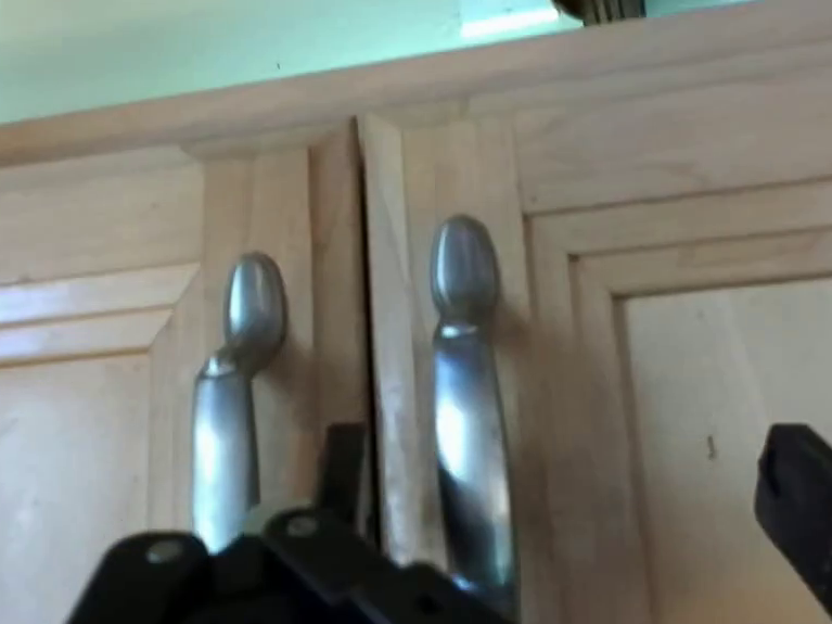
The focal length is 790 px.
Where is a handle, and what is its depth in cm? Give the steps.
Location: (473, 459)
Opposite edges: (435, 421), (502, 417)
Size in pixels = √((502 − 435)² + (421 − 417)²) = 67 px
Actual size ≈ 1.4 cm
Distance from the camera = focal length × actual size / size in pixels = 790 × 1.4 / 67 = 16.5 cm
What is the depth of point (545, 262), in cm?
19.5
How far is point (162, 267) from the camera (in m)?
0.203
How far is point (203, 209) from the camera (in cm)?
20.2
